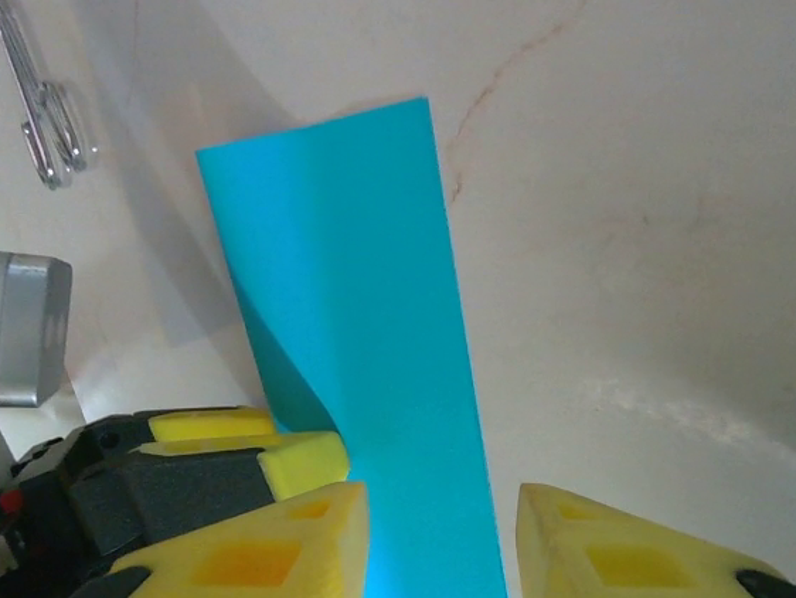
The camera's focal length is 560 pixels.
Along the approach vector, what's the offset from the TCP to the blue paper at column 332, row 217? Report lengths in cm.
8.6 centimeters.
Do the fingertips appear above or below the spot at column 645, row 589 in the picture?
Above.
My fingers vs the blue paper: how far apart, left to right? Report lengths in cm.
Left: 3.2 centimeters.
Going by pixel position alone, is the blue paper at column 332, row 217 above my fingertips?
Yes.
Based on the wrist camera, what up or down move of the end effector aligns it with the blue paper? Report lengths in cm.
Up: 2.4 centimeters.
